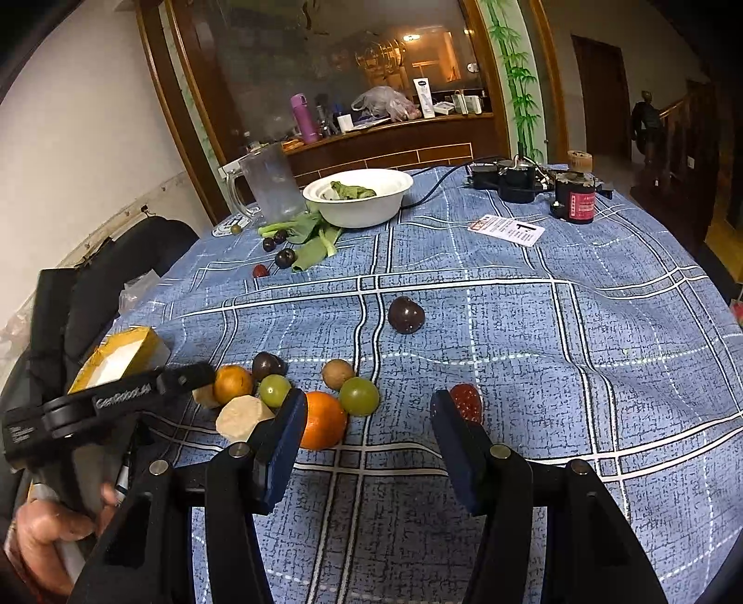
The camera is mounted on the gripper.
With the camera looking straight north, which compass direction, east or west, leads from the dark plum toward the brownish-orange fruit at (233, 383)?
west
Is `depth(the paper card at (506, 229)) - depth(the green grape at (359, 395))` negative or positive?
positive
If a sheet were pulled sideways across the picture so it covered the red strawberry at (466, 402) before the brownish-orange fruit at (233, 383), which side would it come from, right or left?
right
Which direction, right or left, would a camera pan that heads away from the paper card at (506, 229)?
left
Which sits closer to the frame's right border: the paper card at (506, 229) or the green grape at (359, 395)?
the paper card
